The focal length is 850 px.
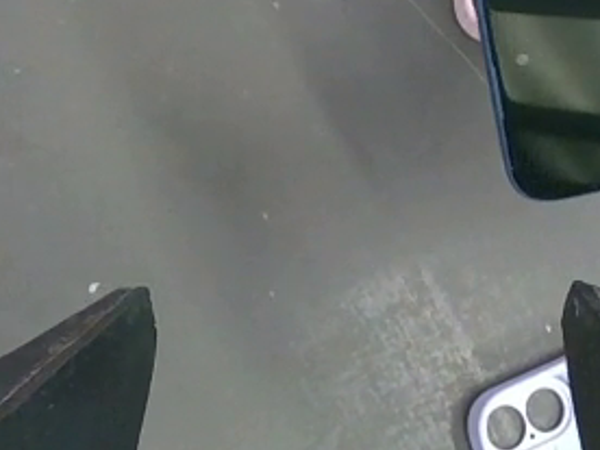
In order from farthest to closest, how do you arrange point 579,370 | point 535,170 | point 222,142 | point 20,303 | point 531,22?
point 222,142 > point 20,303 > point 535,170 > point 531,22 > point 579,370

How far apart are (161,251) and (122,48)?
7.3 centimetres

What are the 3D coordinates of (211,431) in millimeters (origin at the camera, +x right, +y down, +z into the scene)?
(-29, 69, 289)

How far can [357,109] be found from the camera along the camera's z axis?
12.60 inches

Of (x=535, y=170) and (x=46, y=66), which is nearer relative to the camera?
(x=535, y=170)

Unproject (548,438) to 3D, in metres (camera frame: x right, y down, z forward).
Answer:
(0.093, 0.079, 0.313)

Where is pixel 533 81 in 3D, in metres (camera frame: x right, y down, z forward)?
(0.053, -0.033, 0.190)

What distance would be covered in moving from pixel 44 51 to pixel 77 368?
0.21 m

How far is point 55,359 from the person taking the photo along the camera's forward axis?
0.357 ft

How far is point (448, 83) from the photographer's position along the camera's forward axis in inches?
13.03

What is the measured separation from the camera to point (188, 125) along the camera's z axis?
0.30 metres

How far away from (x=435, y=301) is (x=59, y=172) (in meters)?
0.14

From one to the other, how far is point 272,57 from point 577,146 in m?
0.15

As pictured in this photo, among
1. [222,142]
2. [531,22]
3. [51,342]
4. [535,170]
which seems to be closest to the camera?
[51,342]

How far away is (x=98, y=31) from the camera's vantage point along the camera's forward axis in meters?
0.30

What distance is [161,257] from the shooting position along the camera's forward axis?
29.5 centimetres

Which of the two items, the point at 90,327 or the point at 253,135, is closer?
the point at 90,327

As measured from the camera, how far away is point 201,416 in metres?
0.29

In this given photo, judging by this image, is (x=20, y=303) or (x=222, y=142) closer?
(x=20, y=303)

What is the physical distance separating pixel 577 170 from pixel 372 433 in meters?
0.14

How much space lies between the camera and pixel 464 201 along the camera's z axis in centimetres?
32.4

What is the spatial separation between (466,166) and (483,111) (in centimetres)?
2.4

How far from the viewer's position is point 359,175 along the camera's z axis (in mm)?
316
